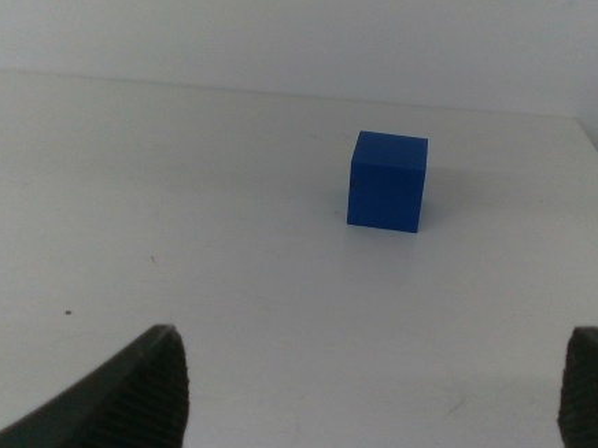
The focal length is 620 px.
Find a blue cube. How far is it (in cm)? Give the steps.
Position in the image: (388, 180)
Edges: (381, 227), (392, 135)
Size in pixels = sqrt((392 - 381)^2 + (227 - 135)^2) = 93 px
Physical size ≈ 6.9 cm
Distance from the camera = focal length * physical size / size in pixels = 620 * 6.9 / 93 = 46.0 cm
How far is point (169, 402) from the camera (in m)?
0.105
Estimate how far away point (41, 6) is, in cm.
62.2
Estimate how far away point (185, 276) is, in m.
0.379
